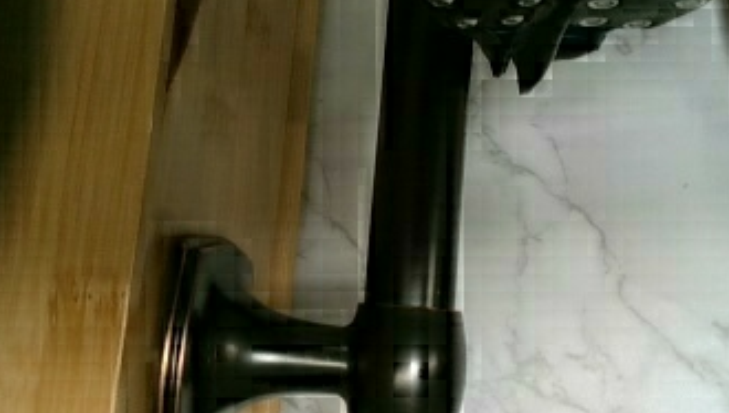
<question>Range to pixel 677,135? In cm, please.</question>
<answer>24.1 cm</answer>
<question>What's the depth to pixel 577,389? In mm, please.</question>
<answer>233 mm</answer>
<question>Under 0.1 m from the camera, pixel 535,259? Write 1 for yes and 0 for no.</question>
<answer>0</answer>
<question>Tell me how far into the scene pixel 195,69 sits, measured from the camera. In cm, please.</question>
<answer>14.3 cm</answer>
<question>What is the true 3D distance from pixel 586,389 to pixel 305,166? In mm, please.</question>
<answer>127 mm</answer>
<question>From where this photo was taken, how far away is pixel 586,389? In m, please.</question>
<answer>0.233 m</answer>
